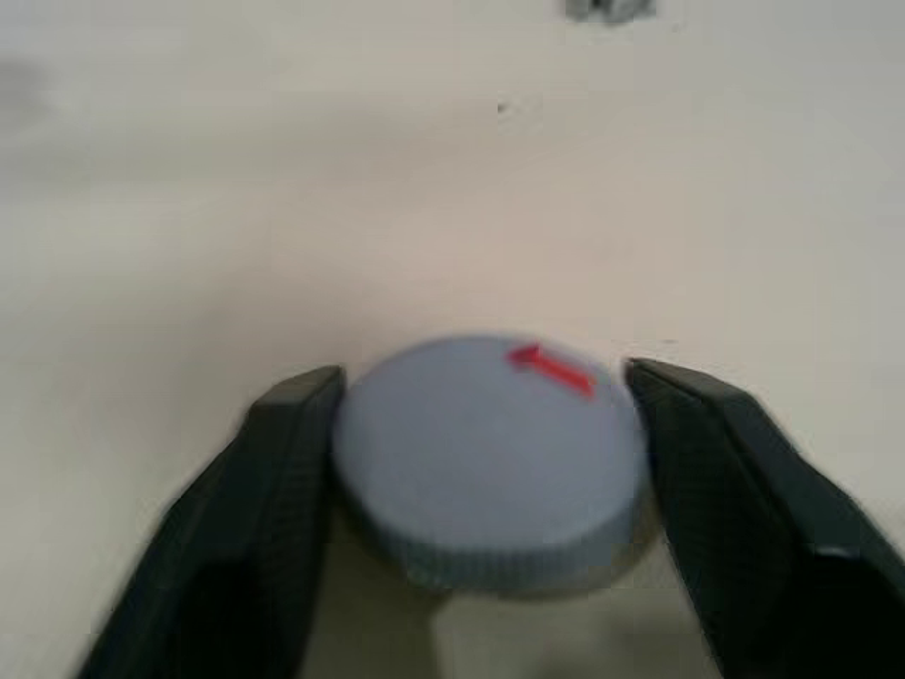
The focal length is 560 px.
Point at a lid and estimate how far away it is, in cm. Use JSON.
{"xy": [488, 456], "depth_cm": 7.9}
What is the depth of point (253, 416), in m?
0.075
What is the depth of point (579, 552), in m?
0.072
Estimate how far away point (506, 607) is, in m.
0.087
